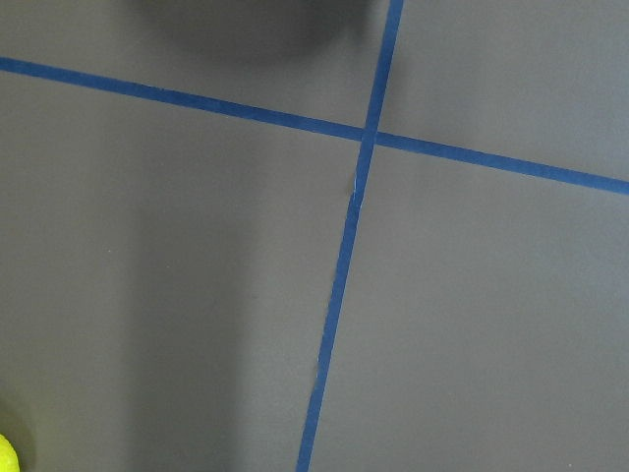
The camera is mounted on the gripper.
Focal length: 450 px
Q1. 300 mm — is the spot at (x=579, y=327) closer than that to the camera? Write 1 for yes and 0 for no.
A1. 0

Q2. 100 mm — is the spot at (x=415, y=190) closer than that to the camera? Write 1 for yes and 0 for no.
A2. 0

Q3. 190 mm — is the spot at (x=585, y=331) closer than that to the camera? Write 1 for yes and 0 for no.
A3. 0

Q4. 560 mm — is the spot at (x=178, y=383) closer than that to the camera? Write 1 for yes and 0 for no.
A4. 1

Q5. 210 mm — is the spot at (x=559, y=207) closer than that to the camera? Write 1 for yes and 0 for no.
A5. 0

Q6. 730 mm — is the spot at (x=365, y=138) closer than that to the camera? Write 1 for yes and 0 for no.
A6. 1

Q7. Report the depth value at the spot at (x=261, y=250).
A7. ~351 mm.

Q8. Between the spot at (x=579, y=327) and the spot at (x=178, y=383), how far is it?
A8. ~320 mm.

